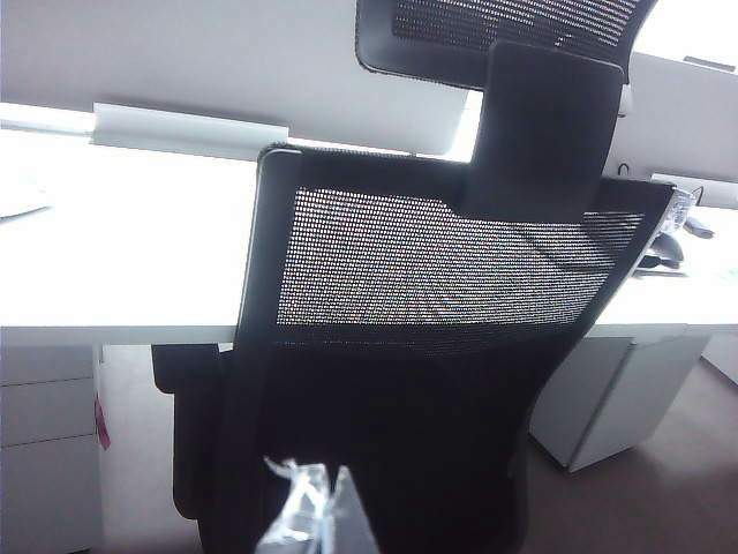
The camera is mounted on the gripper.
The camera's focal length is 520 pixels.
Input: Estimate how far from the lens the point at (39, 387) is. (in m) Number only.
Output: 0.78
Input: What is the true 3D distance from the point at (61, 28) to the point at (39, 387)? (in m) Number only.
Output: 0.61
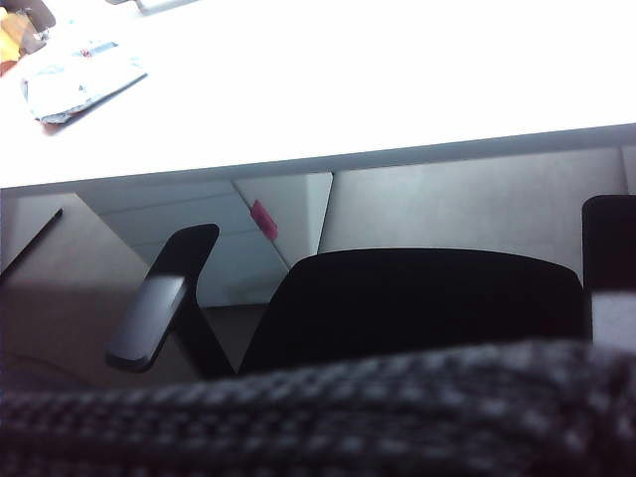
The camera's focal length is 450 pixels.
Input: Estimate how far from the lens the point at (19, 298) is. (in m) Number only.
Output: 1.66
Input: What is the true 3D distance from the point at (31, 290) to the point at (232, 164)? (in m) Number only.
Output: 1.54
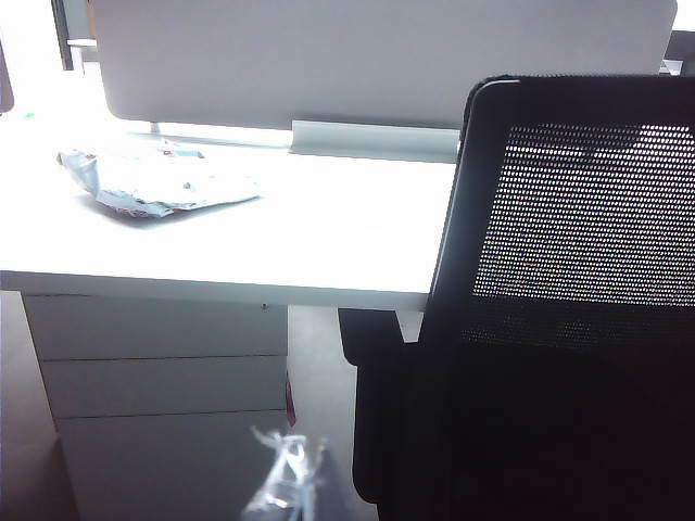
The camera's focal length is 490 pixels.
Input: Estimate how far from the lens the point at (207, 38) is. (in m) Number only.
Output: 0.99
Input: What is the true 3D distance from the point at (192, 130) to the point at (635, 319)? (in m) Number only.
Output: 0.93
